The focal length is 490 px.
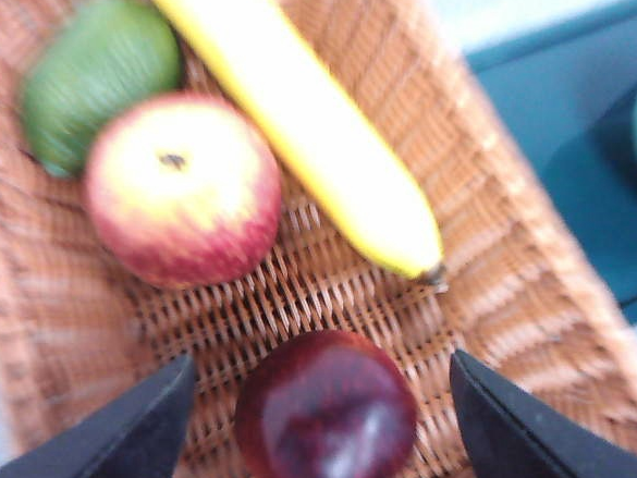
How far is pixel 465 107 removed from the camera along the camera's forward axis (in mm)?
197

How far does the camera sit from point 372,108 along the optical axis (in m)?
0.239

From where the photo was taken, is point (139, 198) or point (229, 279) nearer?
point (139, 198)

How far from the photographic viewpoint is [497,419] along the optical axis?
0.308ft

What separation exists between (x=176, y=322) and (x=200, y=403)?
0.036 metres

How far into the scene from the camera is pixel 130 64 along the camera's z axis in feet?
0.664

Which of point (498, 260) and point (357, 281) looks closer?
point (498, 260)

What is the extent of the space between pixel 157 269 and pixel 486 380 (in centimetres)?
11.9

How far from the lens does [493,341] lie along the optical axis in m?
0.203

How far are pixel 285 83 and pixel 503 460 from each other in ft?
0.530

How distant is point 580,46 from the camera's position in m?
0.284

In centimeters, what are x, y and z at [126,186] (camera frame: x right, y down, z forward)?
(-6.4, -1.8, 16.7)

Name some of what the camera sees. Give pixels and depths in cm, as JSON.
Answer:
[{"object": "green fruit", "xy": [100, 76], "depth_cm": 19.9}, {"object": "banana", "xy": [299, 121], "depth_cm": 20.5}, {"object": "plum", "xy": [327, 415], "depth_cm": 14.8}]

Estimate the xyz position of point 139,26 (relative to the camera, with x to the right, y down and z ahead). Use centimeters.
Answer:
(-7.4, -8.8, 20.7)

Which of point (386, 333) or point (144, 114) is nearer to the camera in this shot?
point (144, 114)

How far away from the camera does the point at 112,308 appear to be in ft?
0.681

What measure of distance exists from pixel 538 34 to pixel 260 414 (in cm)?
26.1

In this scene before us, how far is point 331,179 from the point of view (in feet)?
0.661
